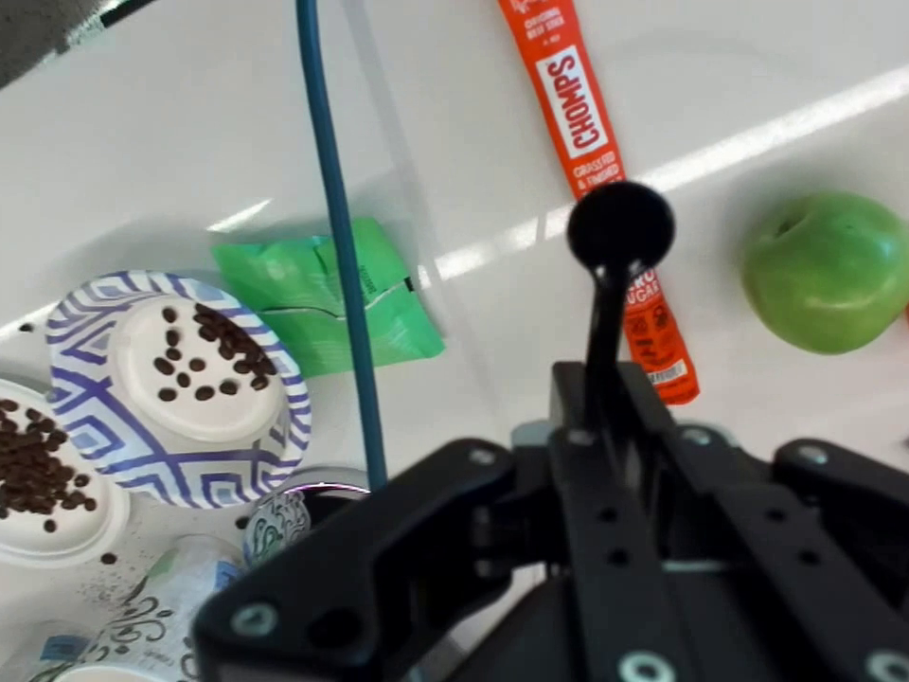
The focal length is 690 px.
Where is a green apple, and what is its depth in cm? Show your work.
Location: (831, 266)
Opposite edges: (775, 213), (887, 326)
Apparent size = √((887 - 775)² + (326 - 213)²) = 159 px
Real size ≈ 6.9 cm
Depth = focal length · real size / apparent size = 690 · 6.9 / 159 = 29.9 cm
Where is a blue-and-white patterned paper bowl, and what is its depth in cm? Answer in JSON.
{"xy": [204, 453], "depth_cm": 42.4}
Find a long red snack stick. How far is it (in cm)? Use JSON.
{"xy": [579, 119], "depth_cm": 31.6}
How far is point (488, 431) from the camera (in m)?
0.415
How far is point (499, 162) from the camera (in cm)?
34.0
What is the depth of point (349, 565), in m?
0.094
